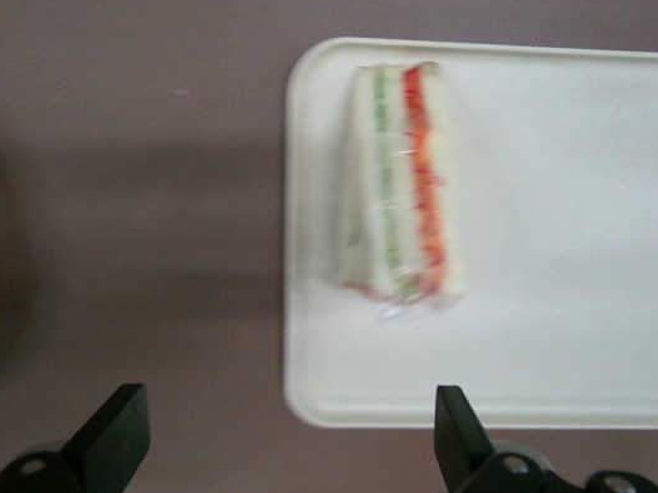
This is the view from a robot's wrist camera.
1. depth check: the sandwich at x=401, y=191 vs the cream tray at x=580, y=243, which is farther
The cream tray sits farther back.
2. Which is closest to the camera between the surface at x=34, y=91 and the surface at x=189, y=454?
Pretty sure it's the surface at x=34, y=91.
3. Find the depth of the surface at x=96, y=79. No need to be exact.
It's about 29 centimeters away.
4. From the camera's point of view, how much farther is the surface at x=442, y=3 than the surface at x=456, y=449? No need to be exact.
Depth difference is 16 centimeters.
5. Give me the direct distance from the sandwich at x=401, y=191 to the cream tray at x=580, y=243. No need to be exact.
That's roughly 16 centimeters.
6. dist the surface at x=257, y=151 to the surface at x=34, y=91? No need to be exact.
About 14 centimeters.
7. Camera-to-surface at x=257, y=151 range? No need to be exact.
Somewhere near 31 centimeters.
